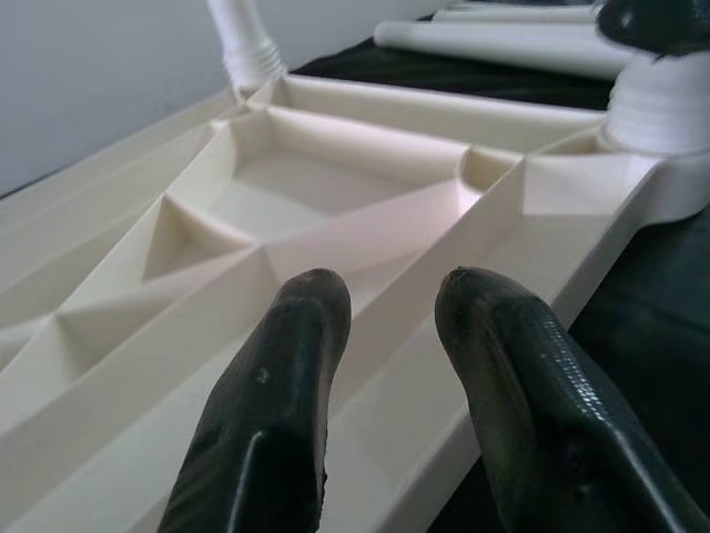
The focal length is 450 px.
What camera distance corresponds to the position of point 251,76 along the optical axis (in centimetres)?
38.5

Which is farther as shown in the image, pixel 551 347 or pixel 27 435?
pixel 27 435

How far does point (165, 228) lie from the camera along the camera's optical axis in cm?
26.6

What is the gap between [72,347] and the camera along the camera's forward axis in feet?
0.67

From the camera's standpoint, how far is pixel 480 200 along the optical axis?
0.637 feet

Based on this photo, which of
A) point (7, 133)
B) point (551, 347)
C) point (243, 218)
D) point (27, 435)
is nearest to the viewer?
point (551, 347)

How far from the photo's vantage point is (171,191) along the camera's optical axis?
0.913 ft

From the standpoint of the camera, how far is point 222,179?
1.056 ft

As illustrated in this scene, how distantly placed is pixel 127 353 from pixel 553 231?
0.19m

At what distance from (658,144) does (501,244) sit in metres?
0.08

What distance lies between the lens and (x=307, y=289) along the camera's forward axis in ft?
0.27

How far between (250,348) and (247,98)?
0.38 metres

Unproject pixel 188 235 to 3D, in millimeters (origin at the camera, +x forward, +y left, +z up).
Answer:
(272, 104, 22)

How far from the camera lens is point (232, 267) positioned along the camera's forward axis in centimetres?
19.3

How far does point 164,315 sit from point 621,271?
0.20m

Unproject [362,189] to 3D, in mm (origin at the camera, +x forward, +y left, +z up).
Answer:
(279, -3, 52)

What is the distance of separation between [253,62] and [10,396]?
31.0 centimetres

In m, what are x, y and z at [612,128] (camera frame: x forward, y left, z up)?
(0.210, -0.122, 0.069)

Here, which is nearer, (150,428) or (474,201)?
(150,428)

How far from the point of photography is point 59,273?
26.2cm

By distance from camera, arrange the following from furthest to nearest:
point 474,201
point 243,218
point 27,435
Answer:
point 243,218, point 474,201, point 27,435

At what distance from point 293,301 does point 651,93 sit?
19.9cm

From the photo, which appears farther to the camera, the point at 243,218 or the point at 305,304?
the point at 243,218
